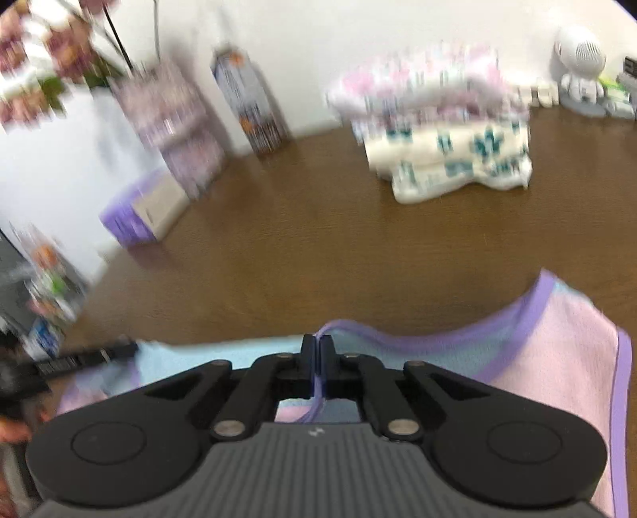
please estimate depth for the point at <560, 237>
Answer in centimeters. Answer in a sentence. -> Relative to the camera, the point at <560, 237> sits at a depth of 17 cm.
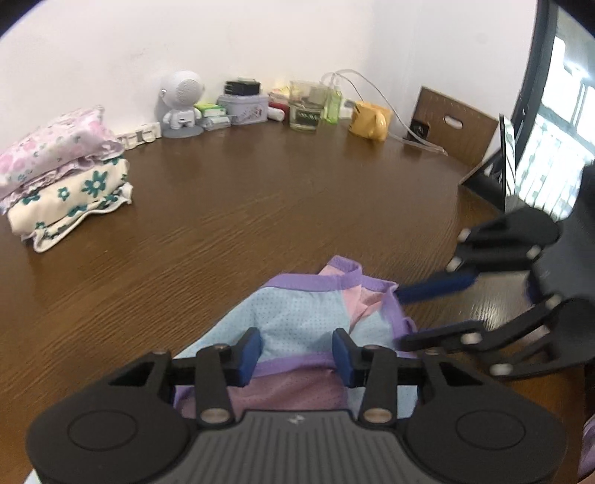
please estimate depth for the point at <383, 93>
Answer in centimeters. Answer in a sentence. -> Relative to the camera, the point at <383, 93> sits at a depth of 100 cm.
